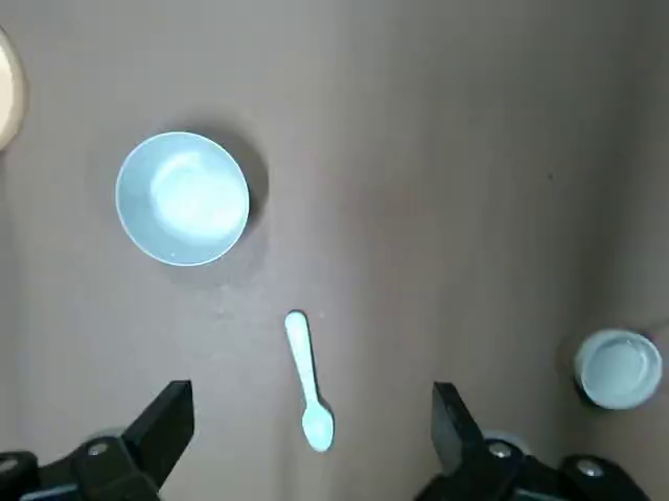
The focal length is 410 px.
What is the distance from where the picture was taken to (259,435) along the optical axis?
1.480ft

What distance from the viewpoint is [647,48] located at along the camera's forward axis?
0.382 m

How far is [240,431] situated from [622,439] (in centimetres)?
43.2

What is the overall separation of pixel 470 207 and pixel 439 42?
160 mm

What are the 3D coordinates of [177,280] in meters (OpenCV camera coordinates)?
(-0.164, 0.025, 0.418)

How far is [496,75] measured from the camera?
385mm

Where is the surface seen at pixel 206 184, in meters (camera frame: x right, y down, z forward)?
(-0.127, -0.071, 0.395)

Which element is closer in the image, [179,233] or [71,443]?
[179,233]

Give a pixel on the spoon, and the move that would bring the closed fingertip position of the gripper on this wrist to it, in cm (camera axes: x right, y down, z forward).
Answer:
[306,381], offset (-2.3, 8.4, 27.8)

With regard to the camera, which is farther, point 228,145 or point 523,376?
point 523,376

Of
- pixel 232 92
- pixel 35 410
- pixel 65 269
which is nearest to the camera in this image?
pixel 232 92

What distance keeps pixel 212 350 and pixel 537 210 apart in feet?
1.206

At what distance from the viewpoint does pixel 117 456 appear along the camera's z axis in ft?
0.307

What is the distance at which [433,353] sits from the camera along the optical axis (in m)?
0.435

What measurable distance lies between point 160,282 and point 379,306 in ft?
0.752

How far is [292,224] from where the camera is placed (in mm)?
409

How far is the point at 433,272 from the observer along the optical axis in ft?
1.375

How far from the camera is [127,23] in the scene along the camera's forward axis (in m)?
0.374
